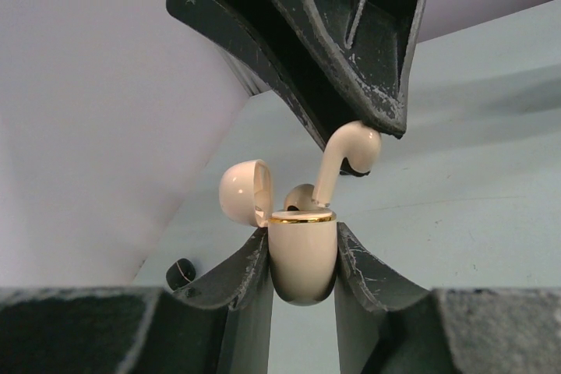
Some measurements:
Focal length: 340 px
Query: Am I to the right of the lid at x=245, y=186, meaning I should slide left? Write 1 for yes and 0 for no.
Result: 1
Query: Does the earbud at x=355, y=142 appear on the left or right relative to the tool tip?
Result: Right
